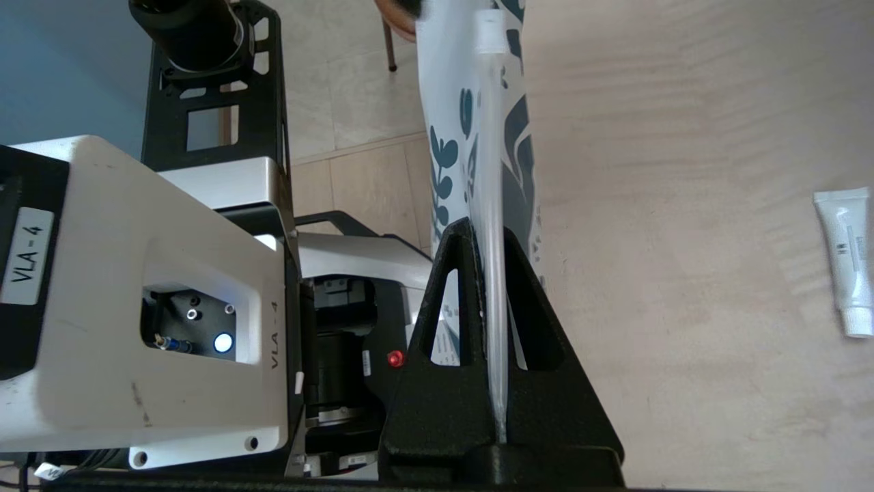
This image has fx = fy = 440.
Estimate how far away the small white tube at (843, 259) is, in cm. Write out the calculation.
Physical span ≈ 7.2 cm
Edges: (840, 190), (847, 335)
Span in the image = sqrt((847 - 840)^2 + (335 - 190)^2) = 145 px
Distance = focal length * physical span / span in the image = 440 * 7.2 / 145 = 21.8 cm
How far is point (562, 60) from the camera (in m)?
0.264
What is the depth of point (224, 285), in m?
0.340
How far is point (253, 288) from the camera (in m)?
0.371
